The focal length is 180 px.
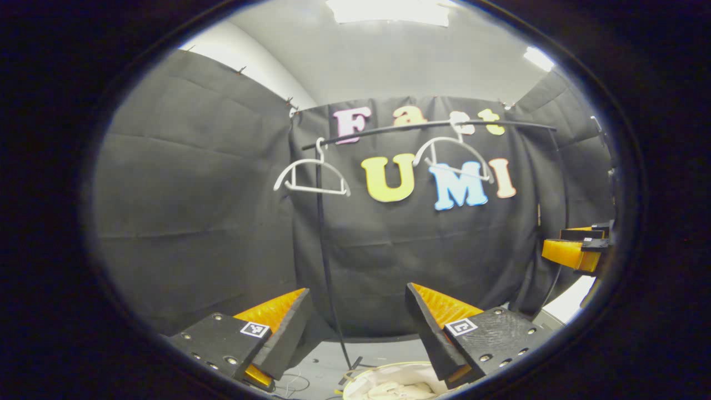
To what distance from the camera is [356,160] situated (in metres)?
1.102

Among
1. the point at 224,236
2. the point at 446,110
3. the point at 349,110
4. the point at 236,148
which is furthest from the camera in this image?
the point at 349,110

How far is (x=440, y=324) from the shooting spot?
0.073 m

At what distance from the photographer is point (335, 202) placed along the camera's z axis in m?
1.060

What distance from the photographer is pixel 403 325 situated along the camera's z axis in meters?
0.882

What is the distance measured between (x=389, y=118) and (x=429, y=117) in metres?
0.295

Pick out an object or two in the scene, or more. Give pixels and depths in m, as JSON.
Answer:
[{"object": "black rail", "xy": [427, 125], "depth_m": 0.474}]

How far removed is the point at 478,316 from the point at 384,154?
109.8 centimetres

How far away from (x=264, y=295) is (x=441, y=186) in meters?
1.222

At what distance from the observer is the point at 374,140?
1102mm

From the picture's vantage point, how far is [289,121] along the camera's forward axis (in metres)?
1.282

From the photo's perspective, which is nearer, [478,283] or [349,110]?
[478,283]

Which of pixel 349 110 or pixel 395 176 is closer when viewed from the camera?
pixel 395 176

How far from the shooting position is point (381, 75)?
6.368 feet

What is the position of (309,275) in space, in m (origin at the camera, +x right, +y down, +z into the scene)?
(-0.288, 0.503, 0.989)

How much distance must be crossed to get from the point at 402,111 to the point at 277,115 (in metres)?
0.954

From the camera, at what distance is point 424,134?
1023mm

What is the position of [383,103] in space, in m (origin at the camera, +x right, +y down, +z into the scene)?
(0.209, -0.878, 1.148)
